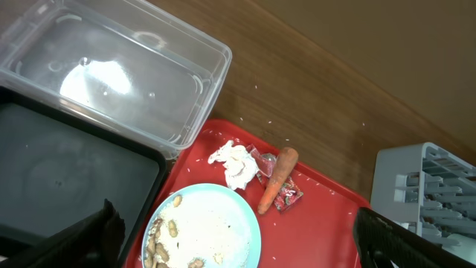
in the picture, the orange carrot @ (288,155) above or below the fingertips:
Above.
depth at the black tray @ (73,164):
36.0 centimetres.
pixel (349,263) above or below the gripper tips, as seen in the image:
Below.
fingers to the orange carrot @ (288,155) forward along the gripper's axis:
29.9 centimetres.
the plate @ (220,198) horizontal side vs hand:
Left.
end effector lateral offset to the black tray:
Left 24.9 centimetres.
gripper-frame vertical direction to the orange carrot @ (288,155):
Down.
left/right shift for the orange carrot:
Right 8.8 centimetres.
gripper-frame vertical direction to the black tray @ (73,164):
Down.
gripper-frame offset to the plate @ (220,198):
Left 3.1 centimetres, then down 20.4 centimetres, then forward 24.8 centimetres.
